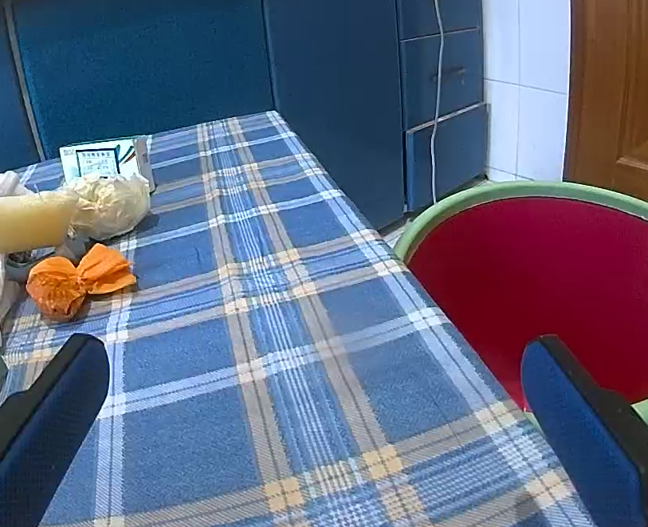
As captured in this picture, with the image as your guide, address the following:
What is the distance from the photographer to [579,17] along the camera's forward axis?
1.00m

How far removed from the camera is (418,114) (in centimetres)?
122.4

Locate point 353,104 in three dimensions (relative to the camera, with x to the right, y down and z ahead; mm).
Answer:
(68, -360, 1069)

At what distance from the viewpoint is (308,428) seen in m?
0.19

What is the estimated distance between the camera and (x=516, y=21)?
1.21 metres

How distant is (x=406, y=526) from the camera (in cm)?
14.7

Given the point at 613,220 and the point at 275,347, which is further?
the point at 613,220

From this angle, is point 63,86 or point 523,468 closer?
point 523,468

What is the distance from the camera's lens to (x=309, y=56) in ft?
3.09

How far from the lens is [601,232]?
361 mm

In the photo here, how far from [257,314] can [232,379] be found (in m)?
0.04

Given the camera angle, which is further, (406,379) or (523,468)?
(406,379)

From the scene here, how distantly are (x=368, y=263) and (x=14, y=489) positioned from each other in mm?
231

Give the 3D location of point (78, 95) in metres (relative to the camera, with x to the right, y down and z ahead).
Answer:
(-0.398, -0.260, 0.684)

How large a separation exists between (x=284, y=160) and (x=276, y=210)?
0.325ft

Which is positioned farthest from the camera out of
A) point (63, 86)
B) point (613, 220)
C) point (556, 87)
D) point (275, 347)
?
point (556, 87)

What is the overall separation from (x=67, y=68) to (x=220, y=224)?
533 millimetres

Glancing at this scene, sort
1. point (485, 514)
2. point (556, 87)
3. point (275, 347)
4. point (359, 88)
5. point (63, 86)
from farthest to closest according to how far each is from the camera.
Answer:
point (556, 87) > point (359, 88) > point (63, 86) > point (275, 347) > point (485, 514)

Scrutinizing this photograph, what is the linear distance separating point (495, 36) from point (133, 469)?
1.46m

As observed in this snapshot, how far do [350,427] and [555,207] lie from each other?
28.2cm

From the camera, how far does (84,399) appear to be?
3.79 inches

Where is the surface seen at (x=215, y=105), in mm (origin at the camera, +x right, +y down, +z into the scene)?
(-201, -288, 855)

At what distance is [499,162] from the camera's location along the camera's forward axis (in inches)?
58.74
